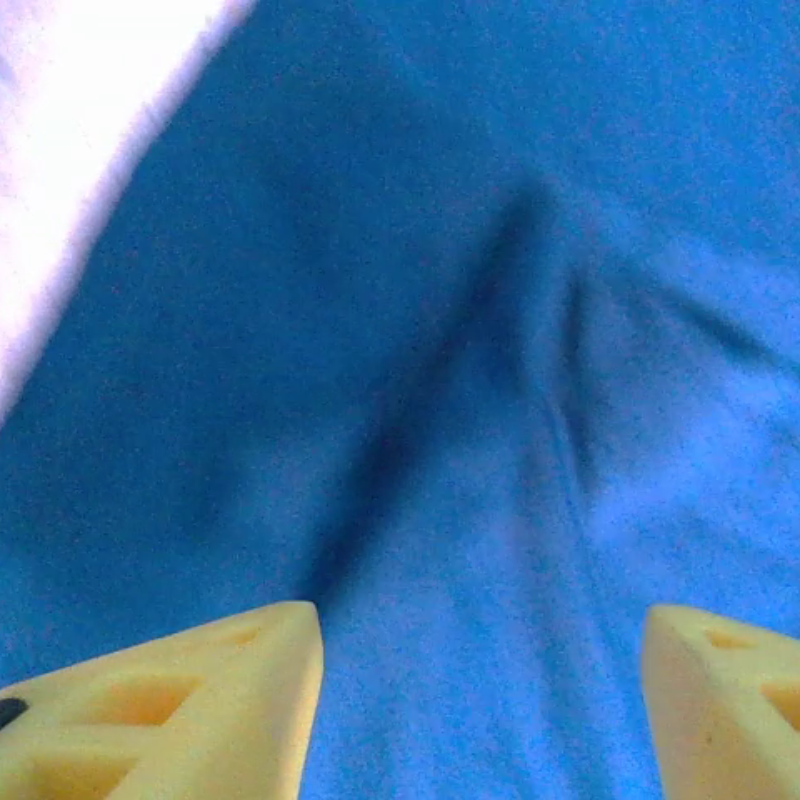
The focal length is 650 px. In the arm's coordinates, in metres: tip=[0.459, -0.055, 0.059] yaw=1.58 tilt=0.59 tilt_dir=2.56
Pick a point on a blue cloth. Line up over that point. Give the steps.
Blue cloth: pixel (495, 329)
Going straight down, the gripper lands at: (406, 565)
Gap right in the image ≈ 0.019 m
Gap up in the image ≈ 0.050 m
Image right, in the arm's axes = (cos(yaw), sin(yaw)) = (cos(1.58), sin(1.58)) = (-0.009, 1.000)
Image up, in the arm's axes = (-sin(yaw), cos(yaw)) = (-1.000, -0.009)
Move = gap right × image right + gap up × image up = 0.019 × (-0.009, 1.000) + 0.050 × (-1.000, -0.009) = (-0.050, 0.019) m
New position = tip + move = (0.459, -0.055) + (-0.050, 0.019) = (0.409, -0.036) m
Distance to move = √((-0.050)² + 0.019²) = 0.053 m
Lined up to begin with (within 0.02 m)? 0.053 ≥ 0.02, so no
